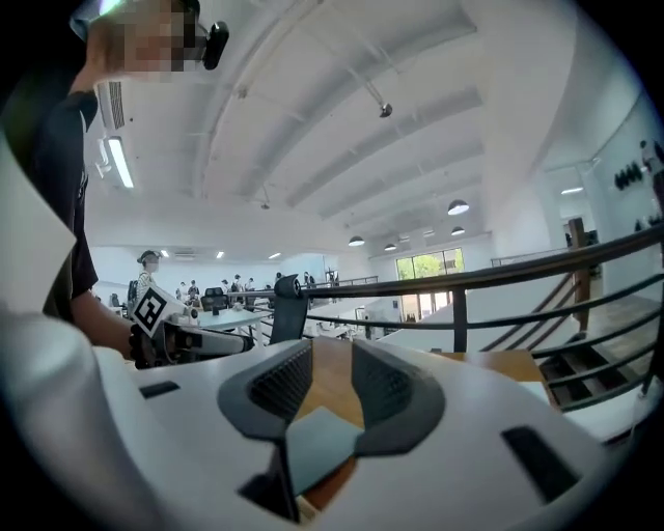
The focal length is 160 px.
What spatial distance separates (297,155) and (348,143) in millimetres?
1131

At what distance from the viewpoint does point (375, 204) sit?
5.338 meters

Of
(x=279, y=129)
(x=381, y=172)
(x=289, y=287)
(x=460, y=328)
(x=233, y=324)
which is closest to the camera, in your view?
(x=460, y=328)

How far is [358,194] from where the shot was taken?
4.932 metres

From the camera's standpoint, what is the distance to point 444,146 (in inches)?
106.68

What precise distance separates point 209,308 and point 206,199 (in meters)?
2.999

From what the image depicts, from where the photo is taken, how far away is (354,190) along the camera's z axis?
472.8cm

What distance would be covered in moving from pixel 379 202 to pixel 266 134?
13.583ft

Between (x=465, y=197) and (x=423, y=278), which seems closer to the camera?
(x=423, y=278)

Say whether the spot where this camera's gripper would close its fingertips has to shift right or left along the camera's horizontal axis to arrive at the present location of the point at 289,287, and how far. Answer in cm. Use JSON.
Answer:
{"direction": "left", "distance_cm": 27.8}

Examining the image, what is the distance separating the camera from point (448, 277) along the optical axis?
600 mm

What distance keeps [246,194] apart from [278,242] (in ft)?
5.797

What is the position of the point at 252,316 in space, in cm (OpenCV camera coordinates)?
(-90.0, 63.6, 165.6)

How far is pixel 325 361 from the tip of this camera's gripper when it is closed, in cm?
61.5

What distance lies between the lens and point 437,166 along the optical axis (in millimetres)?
3262

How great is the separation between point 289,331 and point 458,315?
39.57 inches

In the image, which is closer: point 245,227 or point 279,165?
point 279,165

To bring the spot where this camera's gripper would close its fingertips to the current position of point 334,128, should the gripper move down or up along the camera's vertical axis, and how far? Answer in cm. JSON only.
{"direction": "up", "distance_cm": 259.2}

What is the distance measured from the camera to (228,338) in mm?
183

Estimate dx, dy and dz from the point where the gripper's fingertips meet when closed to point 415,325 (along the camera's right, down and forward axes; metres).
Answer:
(0.440, 0.267, 0.599)

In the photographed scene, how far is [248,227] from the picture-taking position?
14.286 ft

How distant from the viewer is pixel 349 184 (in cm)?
435.3

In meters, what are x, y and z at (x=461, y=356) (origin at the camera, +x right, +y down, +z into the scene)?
(0.477, 0.343, 0.419)

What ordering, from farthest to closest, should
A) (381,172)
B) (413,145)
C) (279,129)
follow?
(381,172) > (413,145) > (279,129)

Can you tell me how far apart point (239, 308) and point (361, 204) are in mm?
4878

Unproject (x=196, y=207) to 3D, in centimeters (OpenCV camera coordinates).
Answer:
(-355.2, -144.5, 329.4)

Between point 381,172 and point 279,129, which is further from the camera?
point 381,172
